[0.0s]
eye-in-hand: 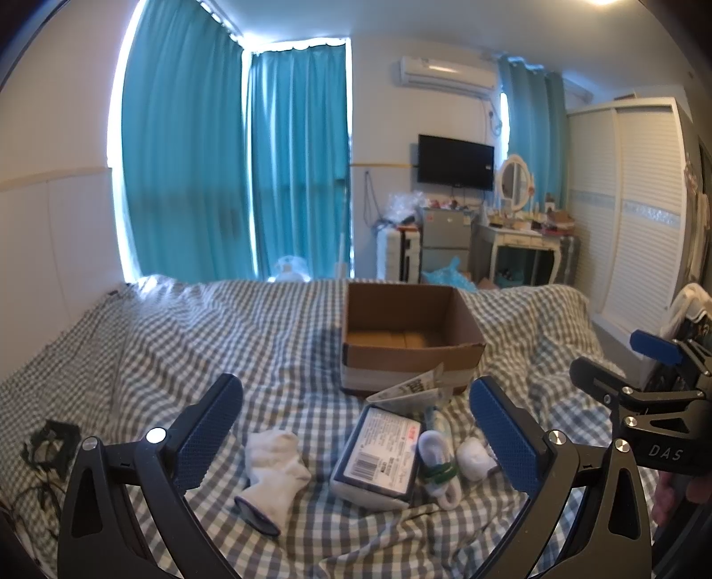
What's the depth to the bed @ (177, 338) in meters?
Depth: 0.435 meters.
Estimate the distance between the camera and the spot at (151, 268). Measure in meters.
It's about 1.044 meters away.
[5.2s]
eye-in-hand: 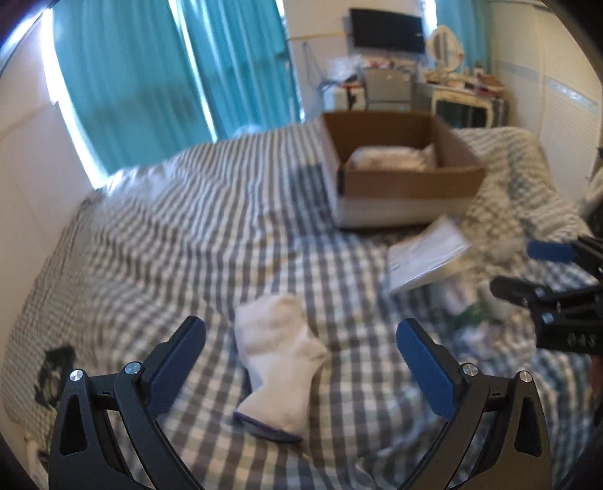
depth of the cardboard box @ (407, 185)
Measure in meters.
About 0.234 meters from the camera.
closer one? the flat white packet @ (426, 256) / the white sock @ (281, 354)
The white sock, by the look of it.
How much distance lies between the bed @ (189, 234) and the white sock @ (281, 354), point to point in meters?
They're about 0.235 meters apart.
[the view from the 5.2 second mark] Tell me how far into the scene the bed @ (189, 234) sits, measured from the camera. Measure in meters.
That's 0.315 meters.
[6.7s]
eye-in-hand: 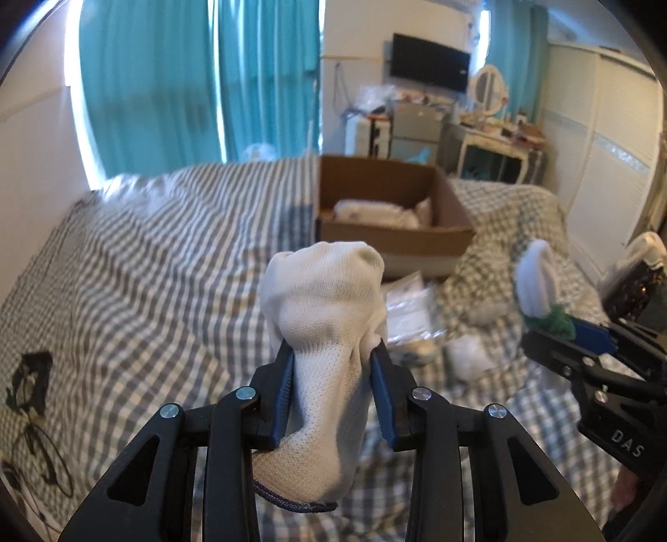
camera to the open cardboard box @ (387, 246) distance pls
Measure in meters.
Approximately 0.307 meters.
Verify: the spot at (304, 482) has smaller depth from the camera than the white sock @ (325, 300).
yep
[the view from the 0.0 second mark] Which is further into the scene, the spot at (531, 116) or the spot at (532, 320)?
Farther: the spot at (531, 116)
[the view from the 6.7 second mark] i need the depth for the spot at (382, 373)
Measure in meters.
Roughly 0.085 meters from the viewpoint.
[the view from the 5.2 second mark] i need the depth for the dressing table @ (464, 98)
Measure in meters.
Estimated at 1.283 meters.
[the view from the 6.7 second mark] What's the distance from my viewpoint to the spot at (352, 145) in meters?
Roughly 1.758 meters from the viewpoint.
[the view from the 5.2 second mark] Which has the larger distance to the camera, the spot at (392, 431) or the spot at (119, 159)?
Farther: the spot at (119, 159)
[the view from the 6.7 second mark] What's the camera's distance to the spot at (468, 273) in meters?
Somewhere near 0.375 meters.
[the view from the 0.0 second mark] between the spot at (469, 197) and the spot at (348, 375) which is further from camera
The spot at (469, 197) is farther.
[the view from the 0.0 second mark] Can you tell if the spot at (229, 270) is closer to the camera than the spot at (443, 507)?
nope
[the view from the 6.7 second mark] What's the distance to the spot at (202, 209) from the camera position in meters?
Close to 0.446 meters.
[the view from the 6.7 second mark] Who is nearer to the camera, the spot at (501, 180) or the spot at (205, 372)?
I'd say the spot at (205, 372).
